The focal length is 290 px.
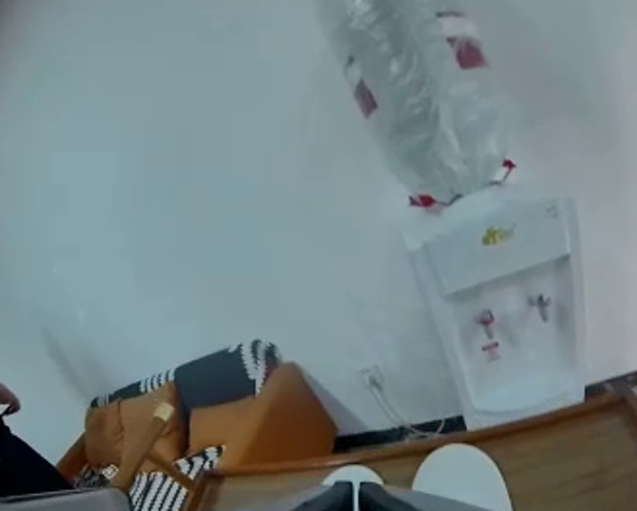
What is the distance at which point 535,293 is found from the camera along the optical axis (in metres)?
0.443

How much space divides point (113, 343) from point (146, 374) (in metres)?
0.229

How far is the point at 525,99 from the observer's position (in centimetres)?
58.3

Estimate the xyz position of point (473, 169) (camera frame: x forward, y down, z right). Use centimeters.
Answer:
(49.9, -16.9, 27.3)

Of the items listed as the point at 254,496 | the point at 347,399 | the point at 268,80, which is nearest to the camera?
the point at 254,496

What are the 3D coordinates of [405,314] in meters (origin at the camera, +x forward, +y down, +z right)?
(0.827, 0.169, 0.258)

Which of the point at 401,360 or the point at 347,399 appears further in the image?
the point at 347,399

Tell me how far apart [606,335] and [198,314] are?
1.409 m

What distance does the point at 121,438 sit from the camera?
116.3cm

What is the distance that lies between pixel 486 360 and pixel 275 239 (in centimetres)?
65.0

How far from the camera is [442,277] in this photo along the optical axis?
18.49 inches

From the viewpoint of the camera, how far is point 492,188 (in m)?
0.519

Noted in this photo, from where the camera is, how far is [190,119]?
0.845 meters

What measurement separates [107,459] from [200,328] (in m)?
1.033

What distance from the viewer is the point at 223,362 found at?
3.368 feet

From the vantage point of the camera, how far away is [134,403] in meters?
1.196

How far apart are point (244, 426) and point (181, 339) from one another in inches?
22.12

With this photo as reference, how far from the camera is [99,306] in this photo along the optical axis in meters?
1.230

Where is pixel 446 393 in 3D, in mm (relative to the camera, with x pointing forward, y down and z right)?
(865, 465, 444)

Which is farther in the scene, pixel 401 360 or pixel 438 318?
pixel 401 360

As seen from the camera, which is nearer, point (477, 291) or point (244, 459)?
point (477, 291)

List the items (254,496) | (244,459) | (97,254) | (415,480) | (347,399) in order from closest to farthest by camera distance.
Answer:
(415,480) < (254,496) < (244,459) < (347,399) < (97,254)

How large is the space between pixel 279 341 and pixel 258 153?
602 mm
